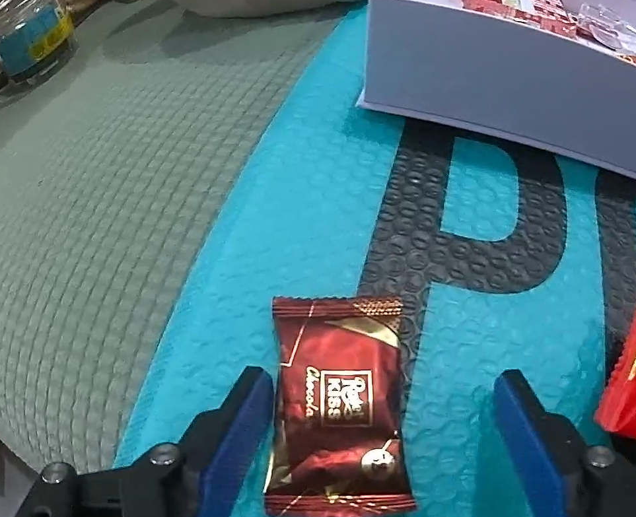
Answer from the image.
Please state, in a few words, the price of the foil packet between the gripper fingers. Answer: The photo cannot show that.
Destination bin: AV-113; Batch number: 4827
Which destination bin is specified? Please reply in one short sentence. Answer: The destination bin is AV-113.
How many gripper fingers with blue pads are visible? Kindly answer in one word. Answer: Two
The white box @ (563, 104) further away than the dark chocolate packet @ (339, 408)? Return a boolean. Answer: True
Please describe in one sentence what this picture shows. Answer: A red and gold foil packet lies on a teal padded mailer with black lettering, between two blue-padded gripper fingers, with a pale box behind it and a grey textured fabric surface to the left.
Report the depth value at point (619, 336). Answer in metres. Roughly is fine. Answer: 0.12 meters
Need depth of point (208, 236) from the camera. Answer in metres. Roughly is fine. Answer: 0.16 meters
